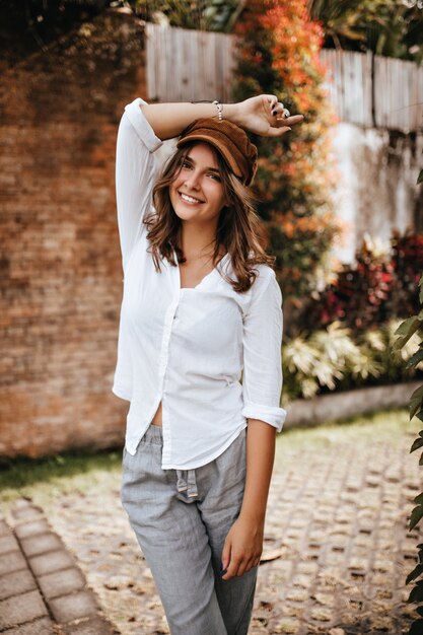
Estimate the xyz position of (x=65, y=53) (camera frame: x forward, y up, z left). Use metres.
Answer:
(5.16, 2.35, 1.30)

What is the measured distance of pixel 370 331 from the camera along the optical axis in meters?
7.38

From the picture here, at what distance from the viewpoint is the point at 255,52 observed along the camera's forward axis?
19.8ft

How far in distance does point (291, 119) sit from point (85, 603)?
2812 mm

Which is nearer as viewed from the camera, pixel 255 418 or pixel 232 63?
pixel 255 418

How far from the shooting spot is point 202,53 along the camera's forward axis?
597 cm

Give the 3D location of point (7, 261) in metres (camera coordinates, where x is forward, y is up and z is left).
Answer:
(5.13, 0.50, 1.81)

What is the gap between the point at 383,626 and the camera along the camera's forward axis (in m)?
3.08

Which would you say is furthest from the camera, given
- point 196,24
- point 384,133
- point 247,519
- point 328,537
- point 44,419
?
point 384,133

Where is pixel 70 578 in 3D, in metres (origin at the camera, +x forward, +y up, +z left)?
(3.53, -1.59, 0.86)

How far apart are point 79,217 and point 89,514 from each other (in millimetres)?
2636

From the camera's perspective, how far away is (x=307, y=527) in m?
4.26

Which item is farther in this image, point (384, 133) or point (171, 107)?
point (384, 133)

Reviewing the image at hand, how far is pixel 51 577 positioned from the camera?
3.53 m

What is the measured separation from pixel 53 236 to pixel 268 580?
3.42 m

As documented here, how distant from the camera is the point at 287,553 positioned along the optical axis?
3900 millimetres

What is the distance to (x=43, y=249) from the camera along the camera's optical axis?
525 centimetres

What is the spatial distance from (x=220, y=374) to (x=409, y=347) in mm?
5900

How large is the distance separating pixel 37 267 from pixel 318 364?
3214 millimetres

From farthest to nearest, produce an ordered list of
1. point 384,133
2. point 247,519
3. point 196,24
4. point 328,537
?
1. point 384,133
2. point 196,24
3. point 328,537
4. point 247,519

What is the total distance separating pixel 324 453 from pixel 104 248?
117 inches

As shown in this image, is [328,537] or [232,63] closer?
[328,537]

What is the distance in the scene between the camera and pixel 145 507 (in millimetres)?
1847
